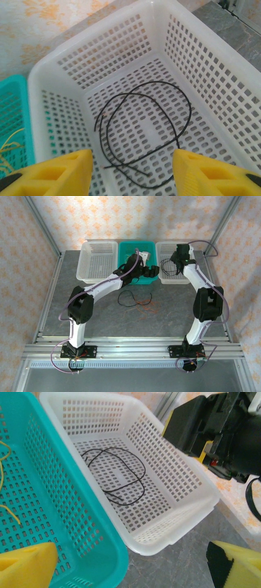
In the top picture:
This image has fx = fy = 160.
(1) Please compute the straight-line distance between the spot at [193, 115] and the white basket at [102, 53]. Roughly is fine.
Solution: 19 centimetres
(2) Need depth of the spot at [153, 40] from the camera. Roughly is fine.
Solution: 31 centimetres
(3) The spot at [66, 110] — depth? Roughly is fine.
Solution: 28 centimetres
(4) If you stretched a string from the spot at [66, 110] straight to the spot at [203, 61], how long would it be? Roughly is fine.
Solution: 23 centimetres
